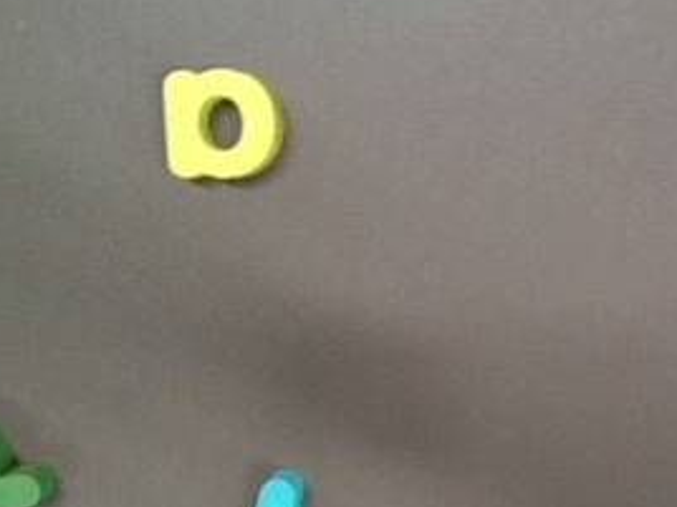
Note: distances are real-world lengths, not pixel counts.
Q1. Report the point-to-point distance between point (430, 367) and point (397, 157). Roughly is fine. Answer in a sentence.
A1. I'd say 5 centimetres.

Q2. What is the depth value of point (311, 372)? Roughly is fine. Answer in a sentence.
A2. It's 24 centimetres away.

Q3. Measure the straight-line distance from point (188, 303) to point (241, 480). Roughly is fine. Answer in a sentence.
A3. I'd say 5 centimetres.

